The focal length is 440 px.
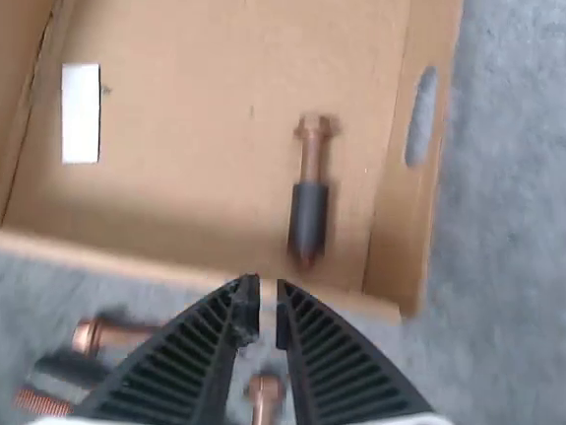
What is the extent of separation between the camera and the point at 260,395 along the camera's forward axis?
0.203 m

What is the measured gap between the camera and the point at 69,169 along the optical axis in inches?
8.87

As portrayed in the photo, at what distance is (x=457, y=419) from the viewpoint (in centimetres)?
21.8

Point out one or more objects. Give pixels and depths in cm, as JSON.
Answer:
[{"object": "sleeve", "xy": [308, 199], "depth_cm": 21.2}]

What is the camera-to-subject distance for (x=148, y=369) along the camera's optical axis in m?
0.091

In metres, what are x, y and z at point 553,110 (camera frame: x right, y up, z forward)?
(0.151, 0.057, 0.245)

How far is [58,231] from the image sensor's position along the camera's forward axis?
221 millimetres

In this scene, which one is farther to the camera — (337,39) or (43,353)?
(337,39)

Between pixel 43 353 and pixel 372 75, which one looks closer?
pixel 43 353

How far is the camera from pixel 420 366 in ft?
0.726

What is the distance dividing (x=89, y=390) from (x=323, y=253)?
12.3 cm

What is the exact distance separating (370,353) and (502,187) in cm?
17.6

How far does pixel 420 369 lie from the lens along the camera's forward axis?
22.1cm

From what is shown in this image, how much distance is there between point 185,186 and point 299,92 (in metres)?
0.078

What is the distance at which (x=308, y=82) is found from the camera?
238 millimetres

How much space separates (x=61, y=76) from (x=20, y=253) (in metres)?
0.092

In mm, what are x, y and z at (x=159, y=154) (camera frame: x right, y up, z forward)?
(-63, 30, 229)
